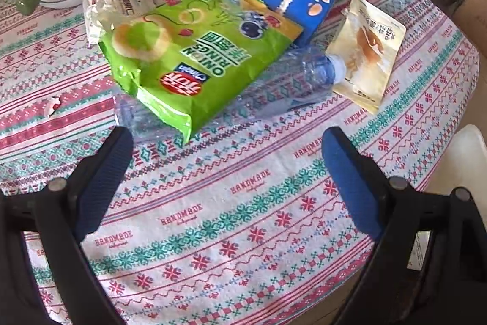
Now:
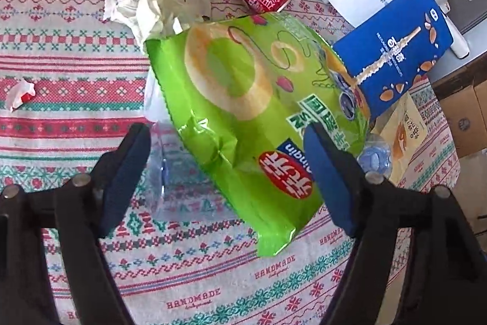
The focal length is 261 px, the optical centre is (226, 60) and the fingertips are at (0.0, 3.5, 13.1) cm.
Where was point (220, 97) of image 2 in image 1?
[134, 53]
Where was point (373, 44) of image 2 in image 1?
out of view
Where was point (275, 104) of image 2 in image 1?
[172, 46]
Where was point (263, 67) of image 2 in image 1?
[167, 28]
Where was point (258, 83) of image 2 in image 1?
[161, 38]
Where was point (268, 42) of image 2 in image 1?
[177, 12]
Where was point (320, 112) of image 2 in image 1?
[214, 40]
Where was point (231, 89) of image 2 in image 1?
[142, 47]
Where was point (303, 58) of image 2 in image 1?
[207, 12]
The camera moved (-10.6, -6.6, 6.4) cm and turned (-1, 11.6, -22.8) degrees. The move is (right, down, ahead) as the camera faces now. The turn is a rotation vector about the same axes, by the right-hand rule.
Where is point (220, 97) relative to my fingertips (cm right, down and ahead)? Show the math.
Match in image 1: (134, 53)
Lens distortion: small
Without the rotation = (134, 53) rotated by (1, -11.6, 22.8) degrees = (83, -2)
Shift in x = 83 - 220 = -137 px
Pixels from centre = 83 - 226 = -143 px
Depth = (focal length * move right - pixels from centre * move ahead) / shift = (261 * (-10.6) - (-143) * 6.4) / (-137) = (-2766.6 - (-915.2)) / (-137) = -1851.4 / (-137) = 13.5 cm
Right of the camera = (x - centre x) * depth / focal length = (220 - 226) * 13.5 / 261 = -0.3 cm
Down from the camera = (y - centre y) * depth / focal length = (97 - 60) * 13.5 / 261 = 1.9 cm
Offset = (right, down, depth) - fingertips = (-0.3, 1.9, 13.5) - (0.0, 3.5, 13.1) = (-0.3, -1.6, 0.4) cm
Between the fingers? maybe
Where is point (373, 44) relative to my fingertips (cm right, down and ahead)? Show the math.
Match in image 1: out of view, so can't triangulate
Depth: about 23.5 cm
Right of the camera: about 15.0 cm
Down from the camera: about -1.7 cm
Offset = (right, down, depth) - fingertips = (15.0, -1.7, 23.5) - (0.0, 3.5, 13.1) = (15.0, -5.2, 10.4) cm
Between the fingers? no
